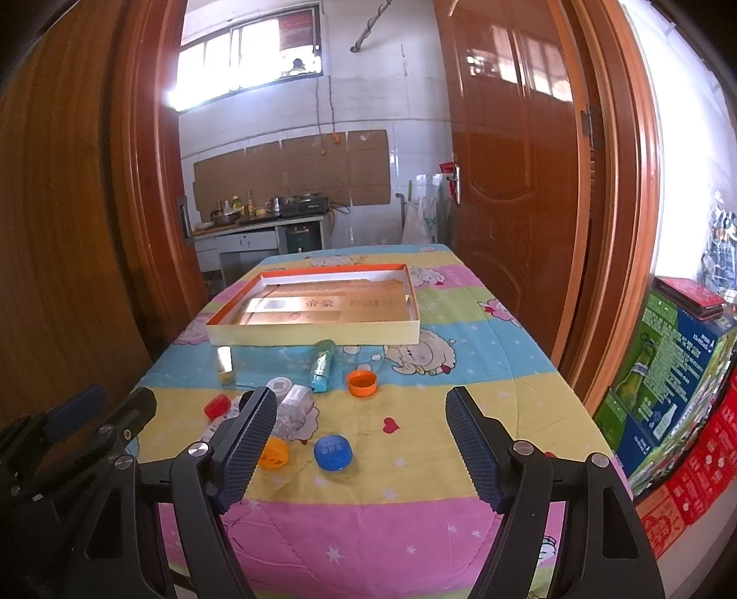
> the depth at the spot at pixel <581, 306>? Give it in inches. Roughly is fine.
Somewhere near 21 inches.
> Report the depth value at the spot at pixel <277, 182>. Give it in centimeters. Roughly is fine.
The camera is 218 centimeters from the spot at pixel <277, 182>.
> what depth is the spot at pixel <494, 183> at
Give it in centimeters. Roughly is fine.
I'd estimate 82 centimeters.
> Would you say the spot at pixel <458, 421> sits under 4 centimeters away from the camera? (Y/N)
N.
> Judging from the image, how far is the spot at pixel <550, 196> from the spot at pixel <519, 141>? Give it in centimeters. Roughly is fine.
roughly 21 centimeters
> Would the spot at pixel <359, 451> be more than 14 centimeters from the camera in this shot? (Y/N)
Y.
